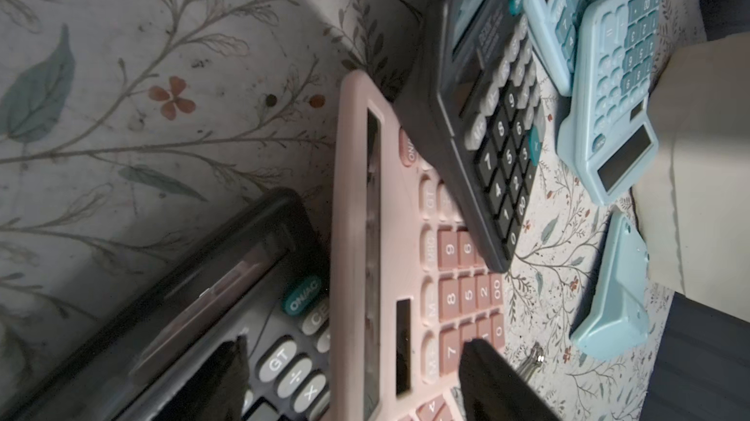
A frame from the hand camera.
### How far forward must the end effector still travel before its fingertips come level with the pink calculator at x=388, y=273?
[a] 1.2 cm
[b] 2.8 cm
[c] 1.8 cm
[b] 2.8 cm

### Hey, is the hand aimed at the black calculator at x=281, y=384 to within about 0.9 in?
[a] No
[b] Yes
[a] No

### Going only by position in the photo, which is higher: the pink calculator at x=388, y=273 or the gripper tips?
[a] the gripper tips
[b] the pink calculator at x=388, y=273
[b] the pink calculator at x=388, y=273

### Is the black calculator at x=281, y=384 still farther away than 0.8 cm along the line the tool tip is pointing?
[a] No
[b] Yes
[b] Yes

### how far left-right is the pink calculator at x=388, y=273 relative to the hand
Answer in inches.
0.6 in to the right.

